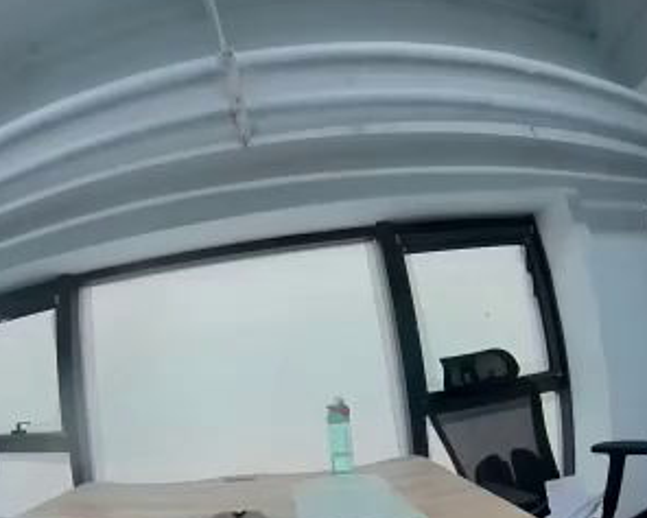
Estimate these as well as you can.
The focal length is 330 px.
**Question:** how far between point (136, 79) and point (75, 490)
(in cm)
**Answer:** 149

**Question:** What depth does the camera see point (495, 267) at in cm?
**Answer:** 174

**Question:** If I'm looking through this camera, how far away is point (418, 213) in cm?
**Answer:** 165

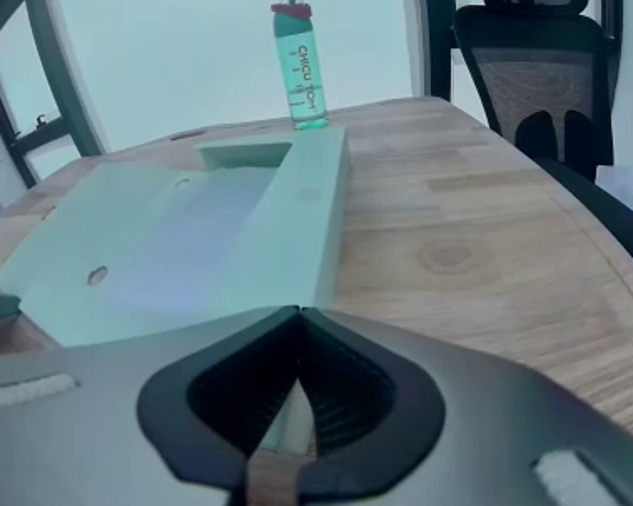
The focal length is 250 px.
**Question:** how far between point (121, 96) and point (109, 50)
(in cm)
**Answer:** 22

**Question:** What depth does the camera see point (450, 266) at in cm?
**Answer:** 20

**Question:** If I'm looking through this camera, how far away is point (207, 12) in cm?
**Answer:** 57

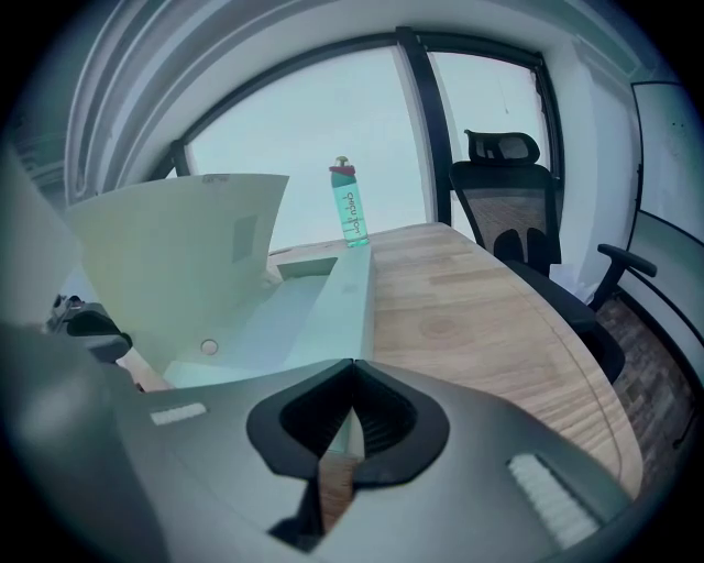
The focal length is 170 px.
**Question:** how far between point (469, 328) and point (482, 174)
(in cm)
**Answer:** 63

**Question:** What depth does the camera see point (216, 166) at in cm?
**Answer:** 82

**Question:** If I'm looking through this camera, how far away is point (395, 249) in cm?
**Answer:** 44

